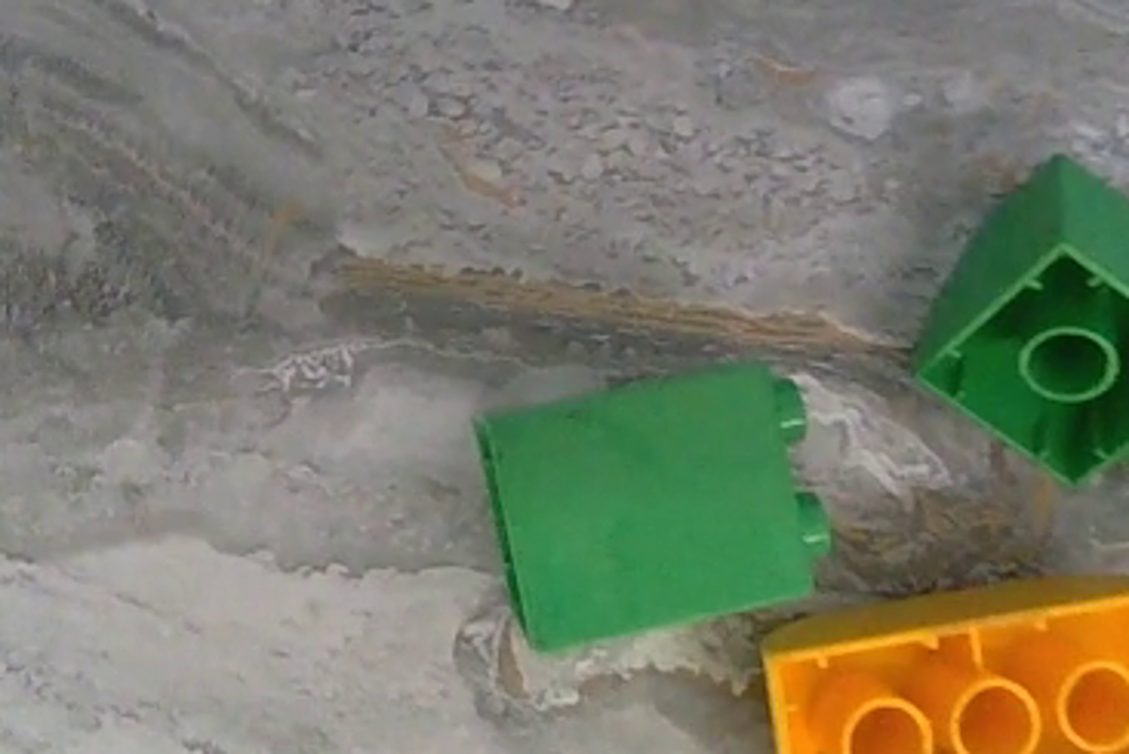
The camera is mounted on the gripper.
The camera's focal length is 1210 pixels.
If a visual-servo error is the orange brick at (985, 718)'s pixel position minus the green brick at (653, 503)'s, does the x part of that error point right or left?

right

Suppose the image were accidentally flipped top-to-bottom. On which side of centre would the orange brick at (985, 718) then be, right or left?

right

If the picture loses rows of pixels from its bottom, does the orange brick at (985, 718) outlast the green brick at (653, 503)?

no

